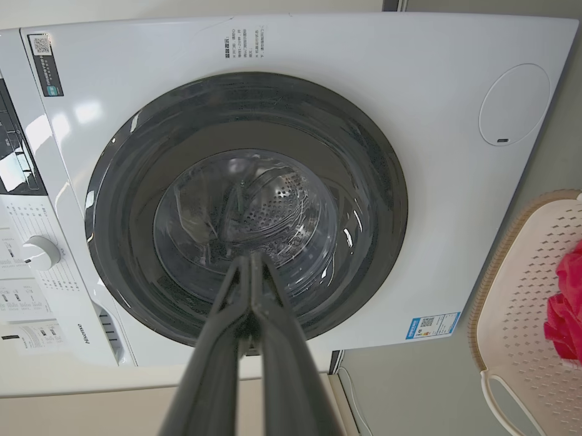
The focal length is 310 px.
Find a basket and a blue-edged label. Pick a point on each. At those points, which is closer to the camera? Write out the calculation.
Basket: pixel (569, 408), depth ≈ 35.7 cm
Blue-edged label: pixel (433, 325), depth ≈ 61.9 cm
Compare the depths: 35.7 < 61.9
Answer: basket
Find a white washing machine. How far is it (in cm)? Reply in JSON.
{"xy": [314, 140], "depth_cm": 39.5}
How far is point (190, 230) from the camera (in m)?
0.508
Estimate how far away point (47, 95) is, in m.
0.375
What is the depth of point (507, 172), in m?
0.448
